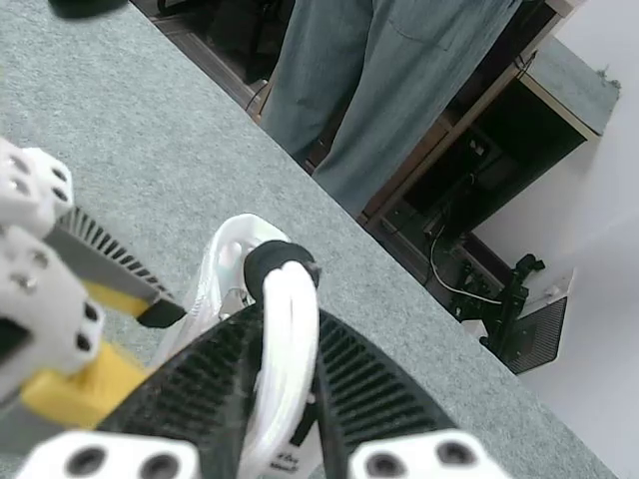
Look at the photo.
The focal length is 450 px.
**Question:** So which is further, pixel (x=551, y=420) or pixel (x=556, y=197)?
**Answer:** Pixel (x=556, y=197)

**Question:** Tell me the distance from the camera to pixel (x=75, y=442). Measure in millimeters.
**Answer:** Approx. 74mm

**Question:** What depth would a depth sensor at the camera report for pixel (x=196, y=445)? Measure in millimeters.
**Answer:** Approx. 79mm

